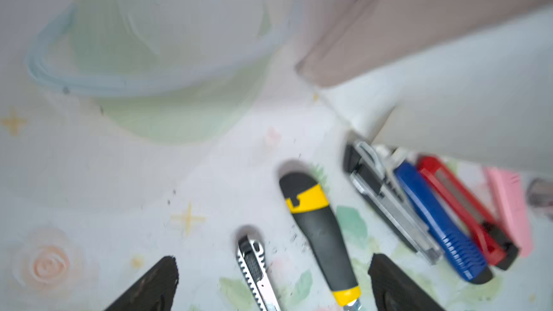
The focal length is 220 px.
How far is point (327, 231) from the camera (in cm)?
21.1
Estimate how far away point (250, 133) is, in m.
0.22
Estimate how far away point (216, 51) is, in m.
0.22
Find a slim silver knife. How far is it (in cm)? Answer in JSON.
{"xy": [261, 284], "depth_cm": 21.8}
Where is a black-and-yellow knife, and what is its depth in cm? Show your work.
Pixel: (321, 238)
Edge pixels: (292, 171), (357, 309)
Apparent size = √((357 - 292)² + (309 - 171)²) = 153 px
Actual size ≈ 15.4 cm
Depth = focal length × actual size / apparent size = 220 × 15.4 / 153 = 22.1 cm
